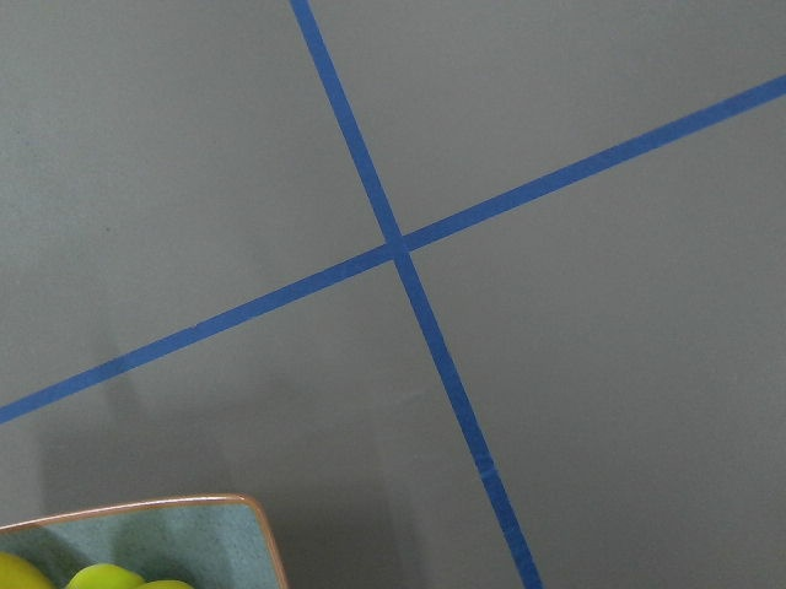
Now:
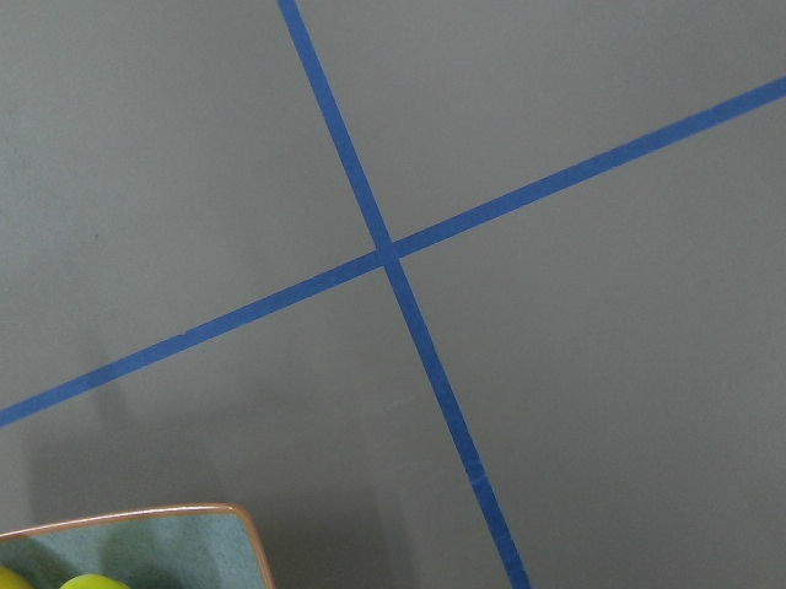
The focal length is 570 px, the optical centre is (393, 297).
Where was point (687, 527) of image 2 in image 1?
[696, 520]
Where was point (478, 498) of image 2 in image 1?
[487, 491]
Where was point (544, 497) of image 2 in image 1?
[553, 490]
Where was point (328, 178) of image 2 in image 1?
[338, 171]
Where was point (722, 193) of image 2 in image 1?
[734, 186]
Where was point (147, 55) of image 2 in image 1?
[158, 49]
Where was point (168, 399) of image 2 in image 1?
[179, 391]
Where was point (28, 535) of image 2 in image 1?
[42, 525]
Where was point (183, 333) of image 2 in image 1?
[194, 325]
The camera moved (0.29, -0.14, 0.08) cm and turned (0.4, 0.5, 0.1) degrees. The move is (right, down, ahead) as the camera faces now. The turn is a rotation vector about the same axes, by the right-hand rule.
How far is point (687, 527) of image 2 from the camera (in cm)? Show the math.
Same point in image 1: (696, 520)
Lens distortion: small
Without the rotation = (696, 520) rotated by (-0.4, -0.5, -0.1) degrees = (691, 523)
Parallax in x = 691 − 687 = 4 px, too small to triangulate
Depth by eye ≈ 30.4 cm
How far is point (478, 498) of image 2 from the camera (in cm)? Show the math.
Same point in image 1: (487, 491)
Lens distortion: small
Without the rotation = (487, 491) rotated by (-0.4, -0.5, -0.1) degrees = (482, 495)
Parallax in x = 482 − 478 = 4 px, too small to triangulate
Depth by eye ≈ 32.0 cm
